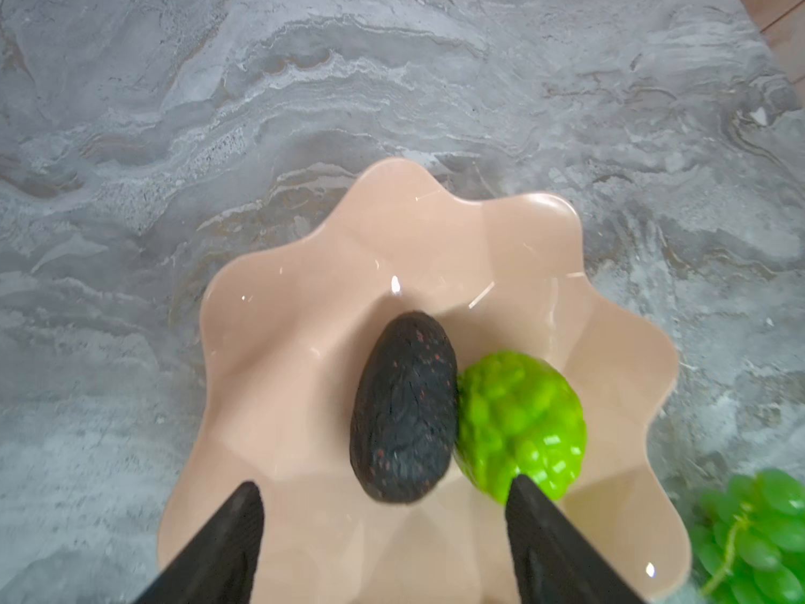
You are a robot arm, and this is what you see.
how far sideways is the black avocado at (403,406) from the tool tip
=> right: 0.01 metres
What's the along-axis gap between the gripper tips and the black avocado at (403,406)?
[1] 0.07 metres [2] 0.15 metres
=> 1
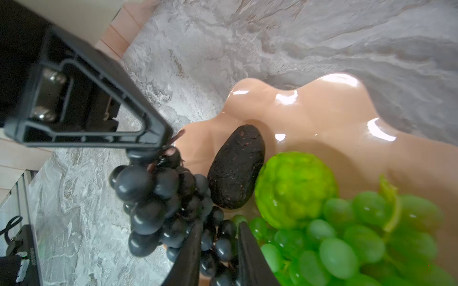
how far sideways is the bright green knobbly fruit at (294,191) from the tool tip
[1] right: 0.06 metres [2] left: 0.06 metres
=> 1
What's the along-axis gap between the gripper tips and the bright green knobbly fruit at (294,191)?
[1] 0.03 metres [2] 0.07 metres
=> 1
